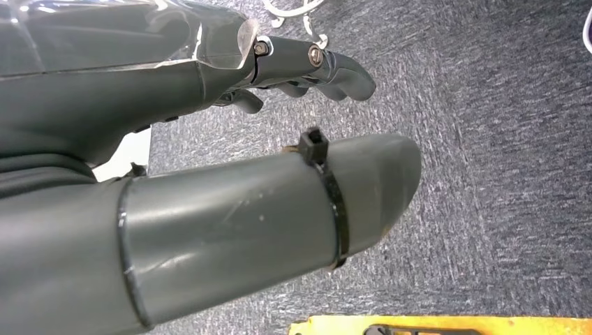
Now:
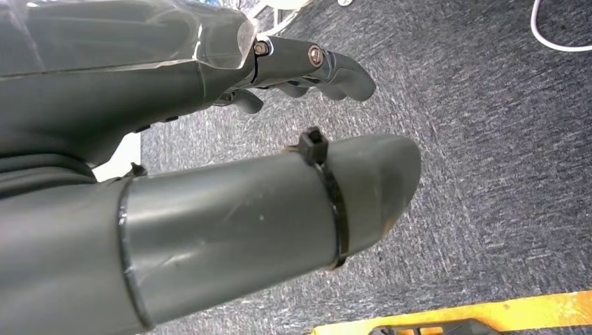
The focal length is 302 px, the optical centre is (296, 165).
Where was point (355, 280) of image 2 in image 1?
[357, 275]
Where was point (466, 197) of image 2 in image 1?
[484, 207]
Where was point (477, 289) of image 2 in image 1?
[483, 301]
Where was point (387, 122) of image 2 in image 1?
[411, 119]
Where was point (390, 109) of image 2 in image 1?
[415, 106]
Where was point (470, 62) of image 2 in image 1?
[508, 66]
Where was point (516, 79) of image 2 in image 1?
[556, 90]
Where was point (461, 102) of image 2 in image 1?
[493, 108]
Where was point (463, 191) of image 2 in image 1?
[482, 201]
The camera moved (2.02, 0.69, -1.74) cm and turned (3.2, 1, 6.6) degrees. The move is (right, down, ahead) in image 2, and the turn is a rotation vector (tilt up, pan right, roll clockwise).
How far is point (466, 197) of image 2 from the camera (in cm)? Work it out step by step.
Same point in image 1: (484, 207)
Lens distortion: small
With the camera's turn undone = (484, 207) rotated by (-3.2, -1, -6.6) degrees = (483, 202)
Parallax in x = 483 - 466 = 17 px
Pixels from centre = 483 - 296 = 187 px
Depth = (focal length · move right - pixels from centre · move ahead) / parallax = (302 · 2.02 - 187 · (-1.74)) / 17 = (610.04 - (-325.38)) / 17 = 935.42 / 17 = 55.0 cm
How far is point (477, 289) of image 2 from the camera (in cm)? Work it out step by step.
Same point in image 1: (483, 301)
Lens distortion: small
With the camera's turn undone = (483, 301) rotated by (-3.2, -1, -6.6) degrees = (496, 297)
Parallax in x = 496 - 477 = 19 px
Pixels from centre = 496 - 296 = 200 px
Depth = (focal length · move right - pixels from centre · move ahead) / parallax = (302 · 2.02 - 200 · (-1.74)) / 19 = (610.04 - (-348)) / 19 = 958.04 / 19 = 50.4 cm
